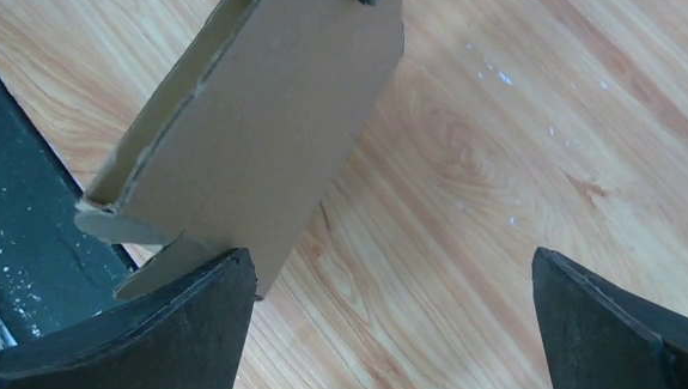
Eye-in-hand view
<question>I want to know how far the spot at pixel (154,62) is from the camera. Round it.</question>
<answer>As far as I can tell, the spot at pixel (154,62) is 29cm from the camera.</answer>
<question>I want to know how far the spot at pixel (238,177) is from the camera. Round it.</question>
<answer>As far as I can tell, the spot at pixel (238,177) is 14cm from the camera.</answer>
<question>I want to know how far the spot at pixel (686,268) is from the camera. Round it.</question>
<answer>As far as I can tell, the spot at pixel (686,268) is 24cm from the camera.</answer>
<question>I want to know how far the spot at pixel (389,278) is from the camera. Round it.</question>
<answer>As far as I can tell, the spot at pixel (389,278) is 26cm from the camera.</answer>
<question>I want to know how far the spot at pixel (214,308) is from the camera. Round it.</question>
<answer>As far as I can tell, the spot at pixel (214,308) is 11cm from the camera.</answer>
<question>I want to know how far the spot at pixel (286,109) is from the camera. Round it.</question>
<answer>As far as I can tell, the spot at pixel (286,109) is 15cm from the camera.</answer>
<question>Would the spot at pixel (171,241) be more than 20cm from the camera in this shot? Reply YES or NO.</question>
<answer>NO</answer>
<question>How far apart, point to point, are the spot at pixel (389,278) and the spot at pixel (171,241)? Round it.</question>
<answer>From the spot at pixel (389,278) to the spot at pixel (171,241) it is 15cm.</answer>
